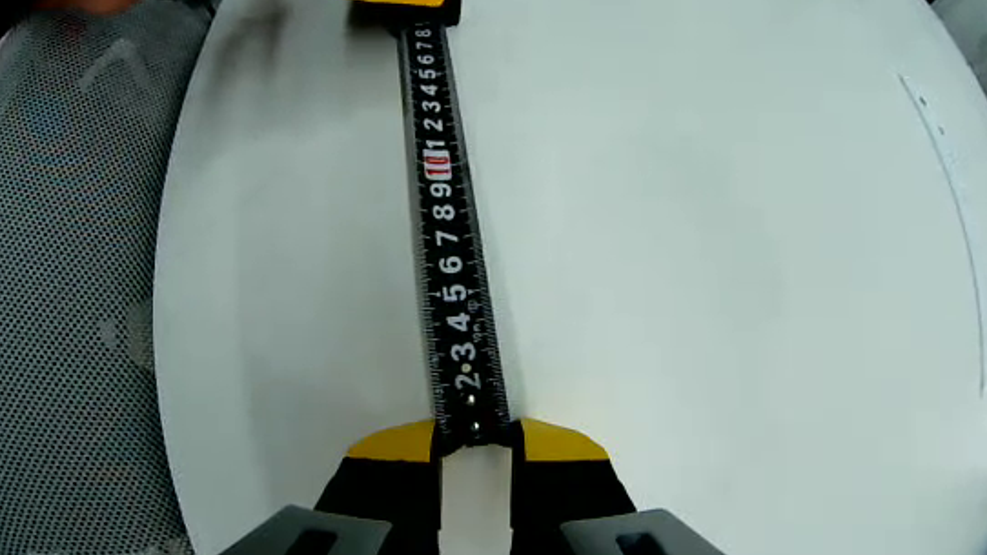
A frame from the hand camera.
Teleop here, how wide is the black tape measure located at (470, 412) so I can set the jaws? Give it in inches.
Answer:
0.8in wide.
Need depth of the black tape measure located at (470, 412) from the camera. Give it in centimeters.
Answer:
The camera is 10.5cm from the black tape measure located at (470, 412).
